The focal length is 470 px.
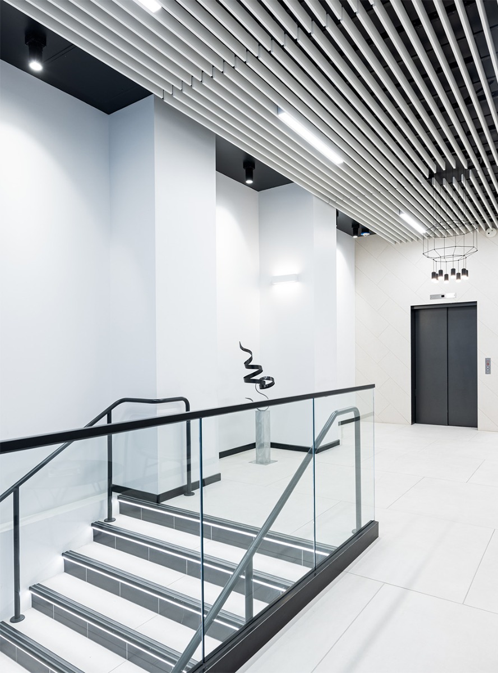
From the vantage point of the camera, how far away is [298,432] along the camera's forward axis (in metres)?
2.76

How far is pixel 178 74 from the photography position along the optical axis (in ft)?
11.3

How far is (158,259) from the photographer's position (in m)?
4.25

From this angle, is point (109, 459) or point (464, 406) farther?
point (464, 406)

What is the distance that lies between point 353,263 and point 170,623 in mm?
8267

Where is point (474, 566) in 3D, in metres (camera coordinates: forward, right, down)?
(3.14, 1.50, 1.53)

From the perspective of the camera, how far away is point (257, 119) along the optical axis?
4.17m

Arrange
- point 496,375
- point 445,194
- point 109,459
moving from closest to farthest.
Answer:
point 109,459 → point 445,194 → point 496,375

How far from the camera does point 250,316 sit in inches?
263

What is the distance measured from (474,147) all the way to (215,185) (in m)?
2.92

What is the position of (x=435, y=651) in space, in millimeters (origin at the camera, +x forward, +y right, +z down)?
(2250, 892, 1506)

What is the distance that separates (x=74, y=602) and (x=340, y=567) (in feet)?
6.25

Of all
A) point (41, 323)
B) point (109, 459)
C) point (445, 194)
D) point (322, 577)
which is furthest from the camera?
point (445, 194)

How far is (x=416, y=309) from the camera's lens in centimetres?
884

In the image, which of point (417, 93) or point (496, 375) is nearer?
point (417, 93)

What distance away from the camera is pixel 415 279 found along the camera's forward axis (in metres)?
8.72

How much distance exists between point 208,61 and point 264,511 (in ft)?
9.86

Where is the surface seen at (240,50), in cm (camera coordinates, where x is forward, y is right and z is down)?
(317, -5, -193)

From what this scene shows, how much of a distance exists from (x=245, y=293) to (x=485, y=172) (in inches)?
135

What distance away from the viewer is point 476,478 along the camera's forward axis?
17.1 feet

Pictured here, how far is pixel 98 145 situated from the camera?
4508 millimetres

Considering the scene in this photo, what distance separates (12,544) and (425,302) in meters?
8.27

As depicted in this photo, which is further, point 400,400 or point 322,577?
point 400,400
